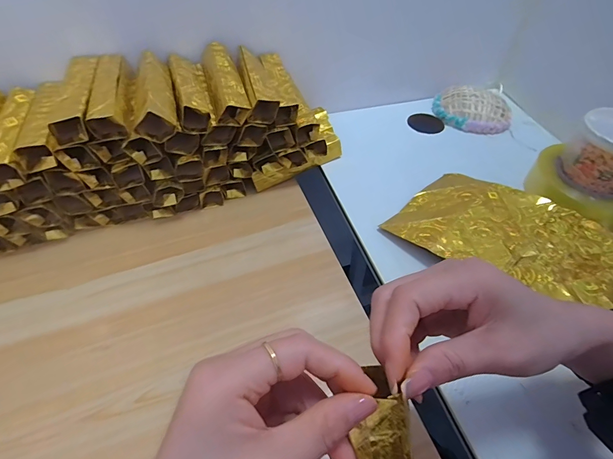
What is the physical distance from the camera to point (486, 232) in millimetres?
388

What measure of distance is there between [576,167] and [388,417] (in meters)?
0.415

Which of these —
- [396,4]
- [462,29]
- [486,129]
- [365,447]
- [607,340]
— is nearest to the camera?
[365,447]

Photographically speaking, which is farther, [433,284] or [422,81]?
[422,81]

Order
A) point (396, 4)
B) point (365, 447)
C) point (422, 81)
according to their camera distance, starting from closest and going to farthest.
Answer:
point (365, 447) < point (396, 4) < point (422, 81)

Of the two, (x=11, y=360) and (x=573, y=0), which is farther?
(x=573, y=0)

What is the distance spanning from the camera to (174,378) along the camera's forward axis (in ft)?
1.080

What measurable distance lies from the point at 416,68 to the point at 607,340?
0.738 meters

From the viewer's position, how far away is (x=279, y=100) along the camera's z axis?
0.407 meters

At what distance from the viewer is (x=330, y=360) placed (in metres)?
0.160

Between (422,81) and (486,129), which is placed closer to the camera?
(486,129)

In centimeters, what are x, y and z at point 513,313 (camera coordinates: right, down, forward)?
(10.4, 4.2, 17.6)

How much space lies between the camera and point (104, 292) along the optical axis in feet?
1.254

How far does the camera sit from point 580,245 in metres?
0.388

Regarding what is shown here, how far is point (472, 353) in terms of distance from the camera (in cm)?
17.4

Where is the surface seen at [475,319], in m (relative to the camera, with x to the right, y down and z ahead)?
(0.086, 0.046, 0.180)

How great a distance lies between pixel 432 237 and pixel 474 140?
25.8 cm

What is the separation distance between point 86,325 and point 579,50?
2.183 ft

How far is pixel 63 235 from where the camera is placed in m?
0.437

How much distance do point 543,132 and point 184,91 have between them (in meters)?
0.532

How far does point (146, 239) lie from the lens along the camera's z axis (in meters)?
0.430

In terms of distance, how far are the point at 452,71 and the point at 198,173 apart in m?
0.576

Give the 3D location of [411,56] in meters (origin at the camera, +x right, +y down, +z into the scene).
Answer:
(0.231, -0.380, 0.780)
